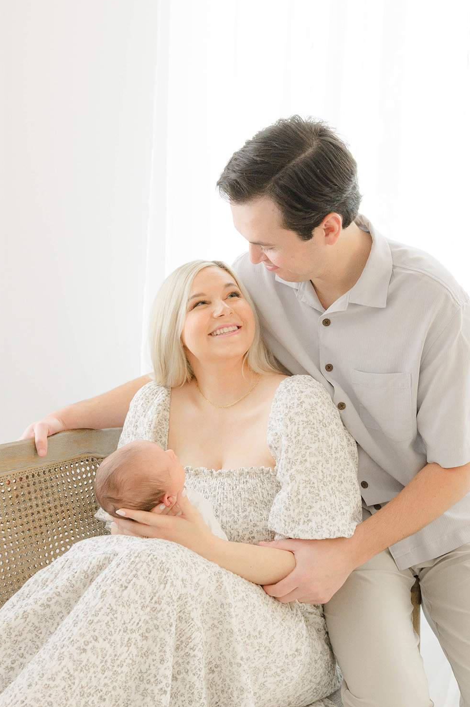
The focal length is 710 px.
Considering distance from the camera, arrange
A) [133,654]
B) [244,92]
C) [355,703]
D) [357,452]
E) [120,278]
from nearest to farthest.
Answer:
[133,654], [355,703], [357,452], [244,92], [120,278]

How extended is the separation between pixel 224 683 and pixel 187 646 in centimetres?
12

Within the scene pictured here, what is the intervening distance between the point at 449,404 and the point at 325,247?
43cm

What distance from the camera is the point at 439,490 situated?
5.01 feet

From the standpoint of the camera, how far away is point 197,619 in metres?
1.22

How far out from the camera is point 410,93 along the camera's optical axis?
6.32 feet

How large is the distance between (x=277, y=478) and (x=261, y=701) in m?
0.44

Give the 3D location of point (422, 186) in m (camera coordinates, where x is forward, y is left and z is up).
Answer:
(1.94, -0.51, 0.45)

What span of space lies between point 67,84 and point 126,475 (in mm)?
1841

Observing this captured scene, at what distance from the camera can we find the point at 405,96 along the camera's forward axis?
194 cm

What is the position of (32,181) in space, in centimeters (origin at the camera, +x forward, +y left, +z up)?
(279, 79, 67)

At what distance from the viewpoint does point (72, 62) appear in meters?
2.68

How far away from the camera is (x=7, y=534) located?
64.1 inches

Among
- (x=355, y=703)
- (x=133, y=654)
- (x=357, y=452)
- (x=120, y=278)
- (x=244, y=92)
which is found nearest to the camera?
(x=133, y=654)

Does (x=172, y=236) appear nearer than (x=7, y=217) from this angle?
Yes

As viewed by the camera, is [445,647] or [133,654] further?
[445,647]

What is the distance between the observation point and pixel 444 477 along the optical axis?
154 centimetres

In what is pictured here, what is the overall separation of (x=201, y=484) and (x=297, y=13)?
138 centimetres

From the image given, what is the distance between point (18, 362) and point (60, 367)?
20 cm

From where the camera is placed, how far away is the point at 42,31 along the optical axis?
8.88ft

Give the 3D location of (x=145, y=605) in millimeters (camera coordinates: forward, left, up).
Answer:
(1182, 149, -423)

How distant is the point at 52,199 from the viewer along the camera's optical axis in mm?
2765

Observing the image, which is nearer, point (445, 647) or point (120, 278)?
point (445, 647)
